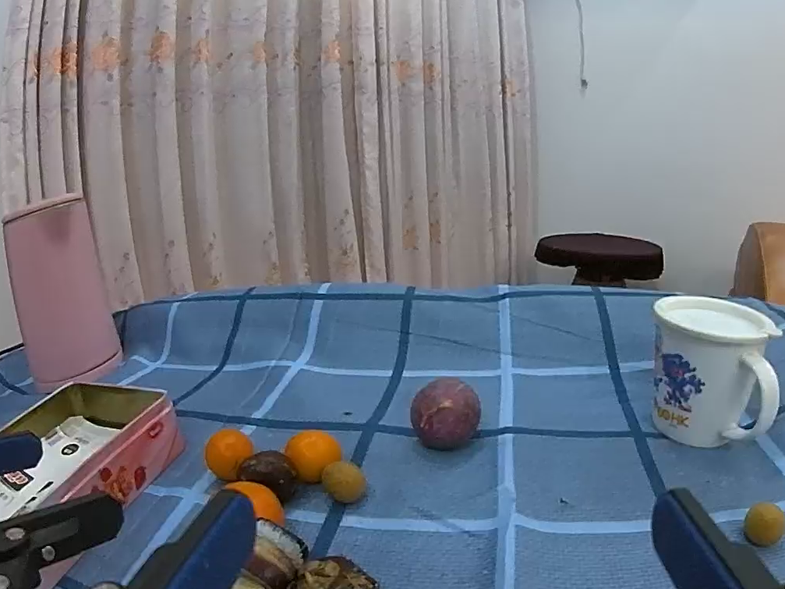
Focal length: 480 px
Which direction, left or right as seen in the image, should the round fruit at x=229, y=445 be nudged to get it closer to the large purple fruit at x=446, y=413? Right.
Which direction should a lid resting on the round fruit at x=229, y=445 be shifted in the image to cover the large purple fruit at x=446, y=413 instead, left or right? Right.
